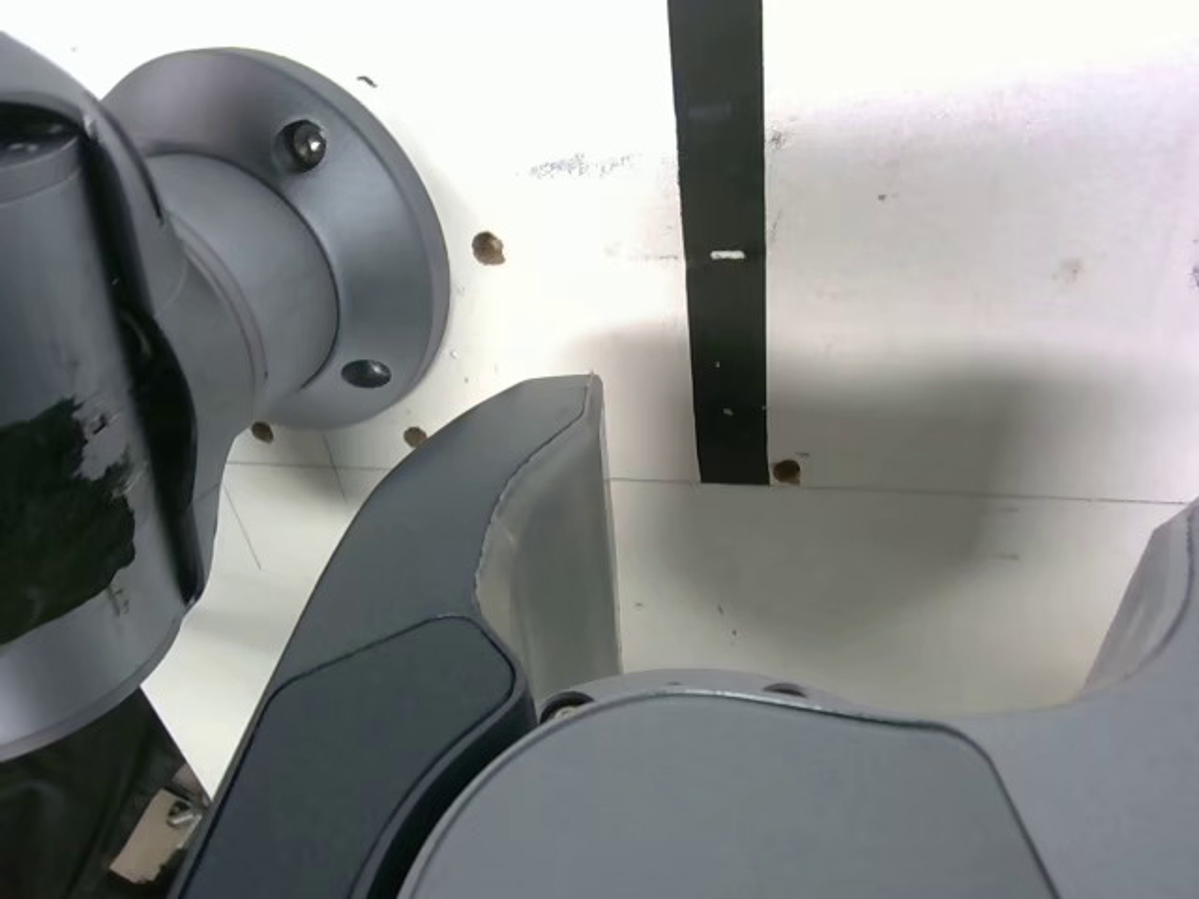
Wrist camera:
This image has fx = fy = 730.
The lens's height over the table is 181 mm.
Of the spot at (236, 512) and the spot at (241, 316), the spot at (236, 512) is lower.
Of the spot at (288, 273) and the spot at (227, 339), the spot at (227, 339) is higher.
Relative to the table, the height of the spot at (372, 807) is 152 mm.
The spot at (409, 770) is 148 mm above the table.
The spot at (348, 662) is 139 mm above the table.
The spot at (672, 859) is 153 mm above the table.
